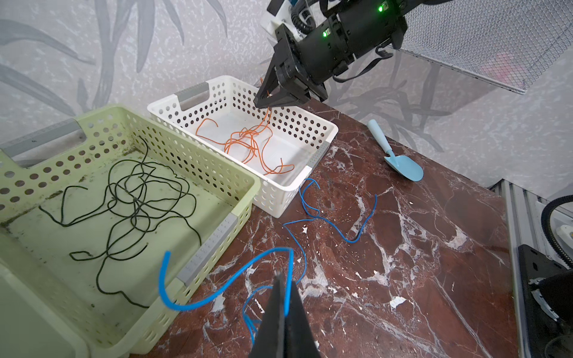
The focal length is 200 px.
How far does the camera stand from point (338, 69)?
25.7cm

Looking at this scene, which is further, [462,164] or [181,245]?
[462,164]

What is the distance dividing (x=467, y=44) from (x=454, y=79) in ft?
0.256

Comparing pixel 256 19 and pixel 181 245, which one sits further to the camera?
pixel 256 19

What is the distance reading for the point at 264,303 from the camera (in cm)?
25.5

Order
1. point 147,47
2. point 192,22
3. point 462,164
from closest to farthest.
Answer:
point 147,47 → point 192,22 → point 462,164

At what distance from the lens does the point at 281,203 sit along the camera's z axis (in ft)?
0.977

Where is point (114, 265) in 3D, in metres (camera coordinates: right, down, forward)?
(-0.216, 0.103, 0.253)

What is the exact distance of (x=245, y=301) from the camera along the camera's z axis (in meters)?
0.253

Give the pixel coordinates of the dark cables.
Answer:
(136,198)

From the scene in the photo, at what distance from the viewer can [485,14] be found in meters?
0.403

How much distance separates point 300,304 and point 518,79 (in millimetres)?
543

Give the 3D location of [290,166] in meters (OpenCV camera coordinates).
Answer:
(0.010, -0.023, 0.426)

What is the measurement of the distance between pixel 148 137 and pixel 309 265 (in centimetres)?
33.4

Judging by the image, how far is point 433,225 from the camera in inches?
15.23

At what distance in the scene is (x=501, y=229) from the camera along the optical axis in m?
0.408

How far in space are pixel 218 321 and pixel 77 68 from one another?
1.465ft

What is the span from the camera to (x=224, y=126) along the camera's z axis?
474mm

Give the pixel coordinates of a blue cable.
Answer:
[235, 275]
